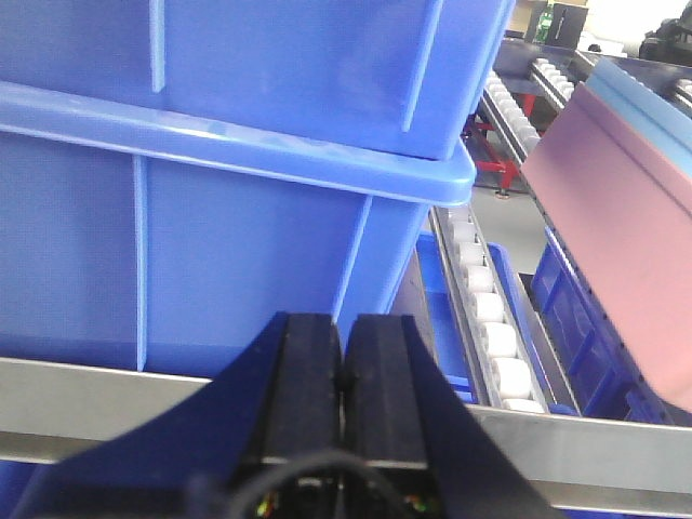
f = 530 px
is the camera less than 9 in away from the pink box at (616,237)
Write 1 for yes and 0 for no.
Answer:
0
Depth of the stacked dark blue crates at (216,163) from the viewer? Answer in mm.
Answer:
233 mm.
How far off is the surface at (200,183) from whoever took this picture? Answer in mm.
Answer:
Estimated at 253 mm.
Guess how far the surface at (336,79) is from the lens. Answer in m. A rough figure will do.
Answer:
About 0.23 m.
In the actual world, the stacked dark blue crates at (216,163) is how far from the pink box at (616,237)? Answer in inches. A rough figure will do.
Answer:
15 in
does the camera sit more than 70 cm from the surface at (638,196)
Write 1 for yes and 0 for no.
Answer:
0
